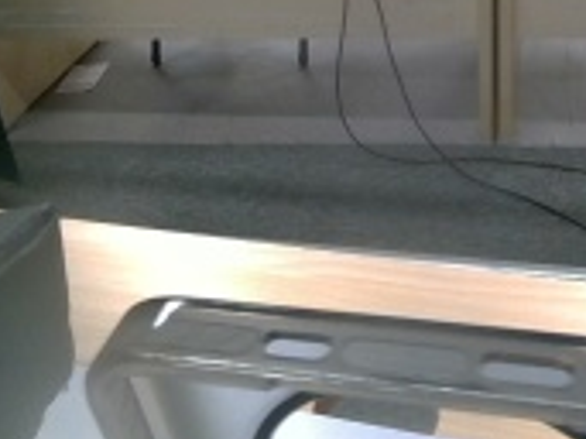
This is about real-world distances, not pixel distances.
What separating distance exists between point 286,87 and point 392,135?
36.1 cm

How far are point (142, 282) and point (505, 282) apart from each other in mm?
175

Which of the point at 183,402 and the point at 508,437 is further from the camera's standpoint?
the point at 508,437

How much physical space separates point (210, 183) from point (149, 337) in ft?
5.018

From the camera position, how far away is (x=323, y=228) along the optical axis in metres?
1.438

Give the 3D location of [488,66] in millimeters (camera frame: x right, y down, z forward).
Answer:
(368, -286, 1361)

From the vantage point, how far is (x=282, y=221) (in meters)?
1.478

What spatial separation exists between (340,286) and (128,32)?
1318 mm

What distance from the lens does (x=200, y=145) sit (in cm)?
172.7

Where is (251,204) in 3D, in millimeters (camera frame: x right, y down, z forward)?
(-80, -33, 1531)

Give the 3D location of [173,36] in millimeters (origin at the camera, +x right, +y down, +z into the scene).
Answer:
(-239, -373, 1516)

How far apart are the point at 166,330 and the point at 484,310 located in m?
0.253

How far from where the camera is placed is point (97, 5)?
1.523 metres

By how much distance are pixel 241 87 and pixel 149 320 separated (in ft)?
6.021

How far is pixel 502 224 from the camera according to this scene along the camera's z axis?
135.4cm

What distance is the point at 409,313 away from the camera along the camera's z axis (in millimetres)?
327

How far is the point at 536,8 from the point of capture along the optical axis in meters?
1.258

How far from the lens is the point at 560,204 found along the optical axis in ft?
4.482

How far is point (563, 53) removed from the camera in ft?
5.712
